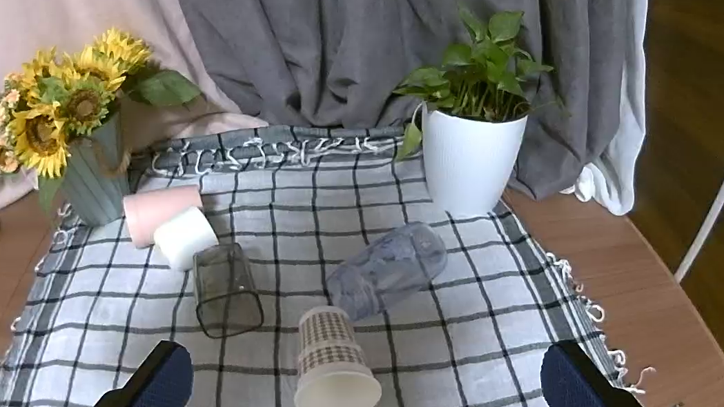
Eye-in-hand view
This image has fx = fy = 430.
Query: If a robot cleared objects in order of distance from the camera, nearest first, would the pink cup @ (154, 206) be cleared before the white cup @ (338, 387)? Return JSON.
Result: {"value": "no"}
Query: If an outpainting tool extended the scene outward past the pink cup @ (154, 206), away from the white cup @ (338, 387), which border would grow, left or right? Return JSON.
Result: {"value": "left"}
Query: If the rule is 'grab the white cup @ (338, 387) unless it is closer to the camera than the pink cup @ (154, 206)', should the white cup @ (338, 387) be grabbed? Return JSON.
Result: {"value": "no"}
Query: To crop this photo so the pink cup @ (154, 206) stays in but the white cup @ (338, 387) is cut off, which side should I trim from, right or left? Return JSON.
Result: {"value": "right"}
